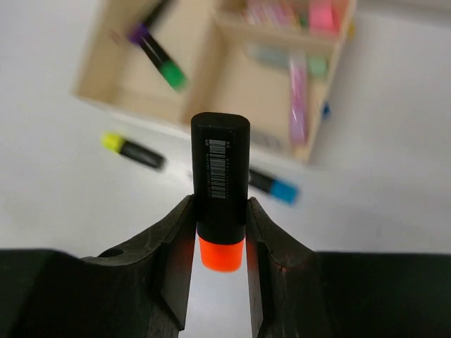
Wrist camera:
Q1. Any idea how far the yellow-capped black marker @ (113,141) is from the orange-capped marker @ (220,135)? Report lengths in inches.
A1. 14.9 in

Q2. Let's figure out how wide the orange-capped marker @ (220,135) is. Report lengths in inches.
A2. 1.0 in

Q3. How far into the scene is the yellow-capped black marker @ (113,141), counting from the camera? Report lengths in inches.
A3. 17.4 in

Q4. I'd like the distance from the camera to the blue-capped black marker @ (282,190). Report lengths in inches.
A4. 15.2 in

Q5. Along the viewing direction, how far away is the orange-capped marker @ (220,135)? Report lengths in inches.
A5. 4.4 in

